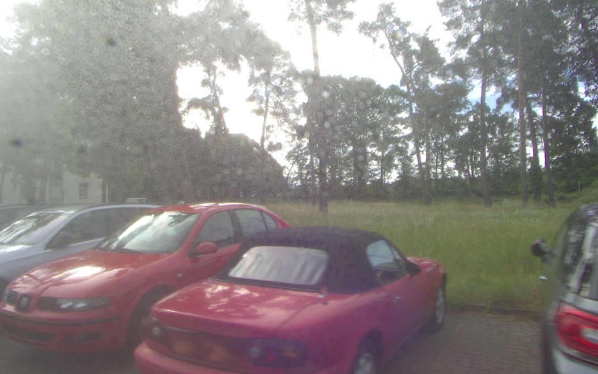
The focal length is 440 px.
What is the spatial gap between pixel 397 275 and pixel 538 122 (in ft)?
170

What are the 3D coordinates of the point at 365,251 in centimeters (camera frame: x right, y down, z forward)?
(52, 49, 344)

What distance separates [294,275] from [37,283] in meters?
2.49

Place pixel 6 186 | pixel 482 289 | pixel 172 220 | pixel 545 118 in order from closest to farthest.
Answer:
1. pixel 172 220
2. pixel 482 289
3. pixel 545 118
4. pixel 6 186

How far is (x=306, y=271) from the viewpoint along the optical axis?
4366 millimetres

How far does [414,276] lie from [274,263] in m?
1.25

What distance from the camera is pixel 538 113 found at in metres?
47.4

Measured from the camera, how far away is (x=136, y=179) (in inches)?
1159

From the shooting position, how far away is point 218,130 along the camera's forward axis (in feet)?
49.9

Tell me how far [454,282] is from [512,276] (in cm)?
125

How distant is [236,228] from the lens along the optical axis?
550 cm

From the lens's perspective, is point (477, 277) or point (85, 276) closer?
point (85, 276)

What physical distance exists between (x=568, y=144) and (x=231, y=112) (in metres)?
42.3

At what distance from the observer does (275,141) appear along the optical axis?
194 feet

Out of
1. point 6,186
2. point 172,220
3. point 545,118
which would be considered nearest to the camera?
point 172,220

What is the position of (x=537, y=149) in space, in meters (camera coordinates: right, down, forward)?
(23.97, -3.57, 44.95)

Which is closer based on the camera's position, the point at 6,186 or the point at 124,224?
the point at 124,224

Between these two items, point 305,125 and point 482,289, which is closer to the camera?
point 482,289

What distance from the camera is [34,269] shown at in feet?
15.3

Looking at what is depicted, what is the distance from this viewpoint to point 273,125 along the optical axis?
57.6m

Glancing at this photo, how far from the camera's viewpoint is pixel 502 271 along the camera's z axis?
714 centimetres

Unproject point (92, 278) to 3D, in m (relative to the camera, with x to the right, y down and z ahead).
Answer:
(-1.96, 0.83, 4.06)

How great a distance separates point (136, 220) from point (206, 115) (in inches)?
348
